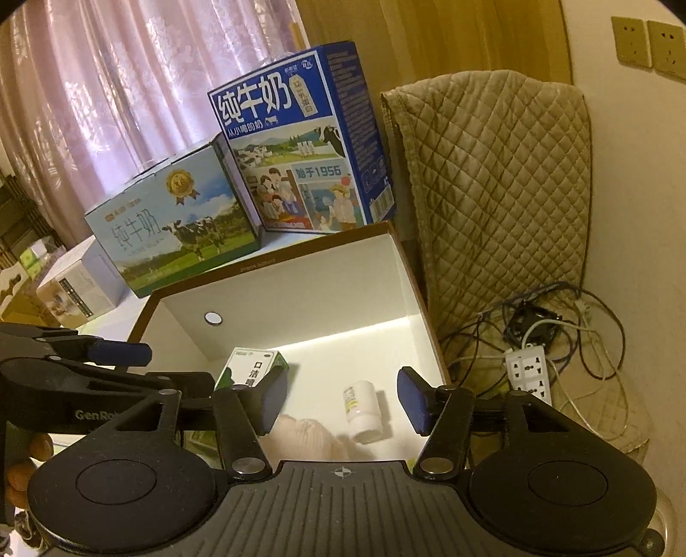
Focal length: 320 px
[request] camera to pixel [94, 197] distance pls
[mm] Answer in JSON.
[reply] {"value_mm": 1273}
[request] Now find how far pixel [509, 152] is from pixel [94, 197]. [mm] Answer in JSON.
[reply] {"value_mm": 1817}
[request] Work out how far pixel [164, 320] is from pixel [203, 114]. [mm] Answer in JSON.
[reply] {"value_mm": 1247}
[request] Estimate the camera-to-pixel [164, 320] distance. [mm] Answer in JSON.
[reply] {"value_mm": 293}
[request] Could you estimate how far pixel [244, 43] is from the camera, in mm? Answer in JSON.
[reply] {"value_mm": 943}
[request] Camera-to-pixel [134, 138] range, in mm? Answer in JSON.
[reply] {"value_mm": 1121}
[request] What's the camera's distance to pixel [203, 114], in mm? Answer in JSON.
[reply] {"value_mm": 1138}
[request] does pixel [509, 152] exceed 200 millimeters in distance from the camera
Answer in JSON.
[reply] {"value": true}
